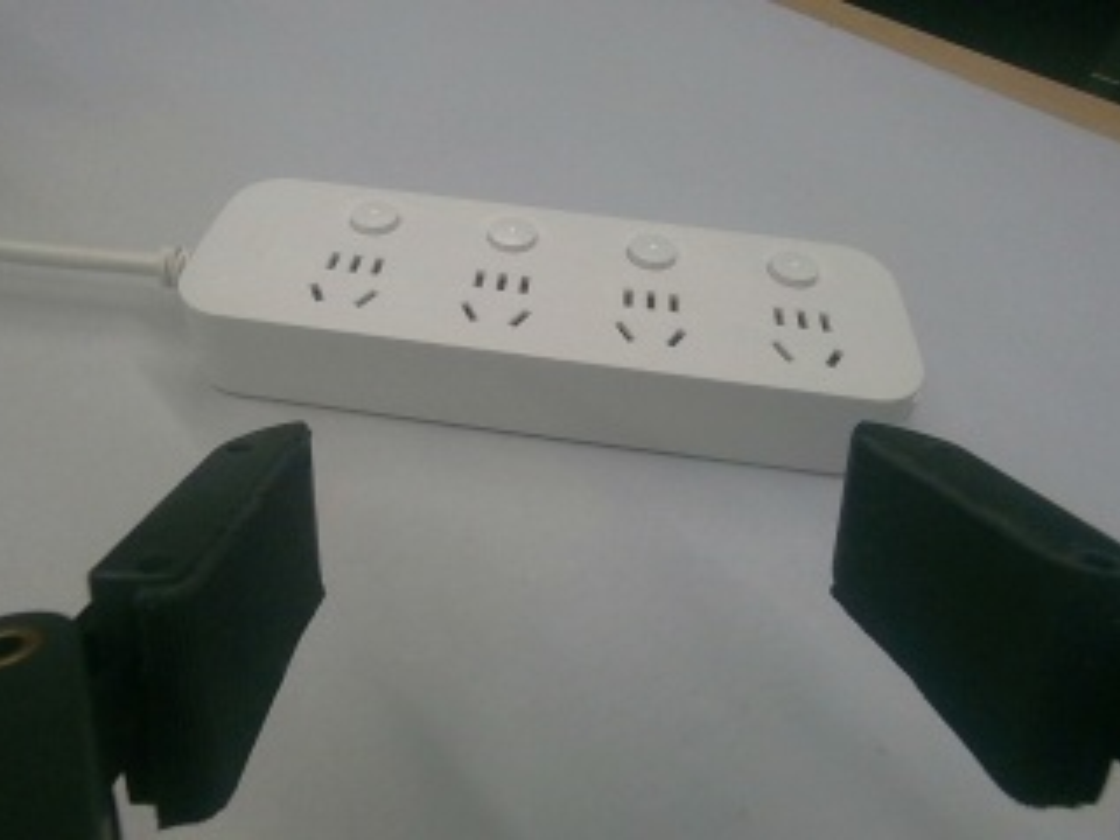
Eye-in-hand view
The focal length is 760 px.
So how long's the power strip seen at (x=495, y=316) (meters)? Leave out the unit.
0.200

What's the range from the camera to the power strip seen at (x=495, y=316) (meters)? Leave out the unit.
0.205

